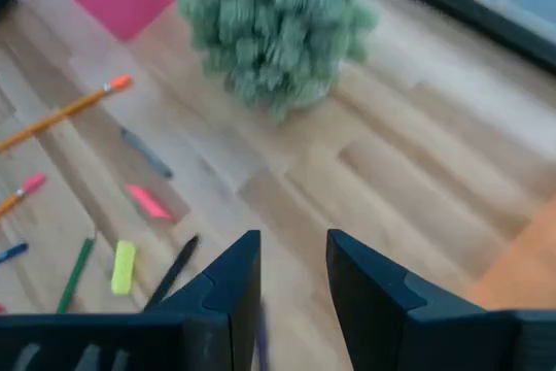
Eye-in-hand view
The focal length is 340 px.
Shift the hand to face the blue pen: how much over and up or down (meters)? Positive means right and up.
[-0.289, -0.137]
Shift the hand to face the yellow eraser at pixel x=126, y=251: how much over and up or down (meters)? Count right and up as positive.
[-0.147, -0.117]
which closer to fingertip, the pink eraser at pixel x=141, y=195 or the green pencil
pink eraser
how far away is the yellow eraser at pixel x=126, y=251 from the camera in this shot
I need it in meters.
0.322
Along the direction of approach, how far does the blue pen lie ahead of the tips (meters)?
0.212
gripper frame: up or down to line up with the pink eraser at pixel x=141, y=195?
down
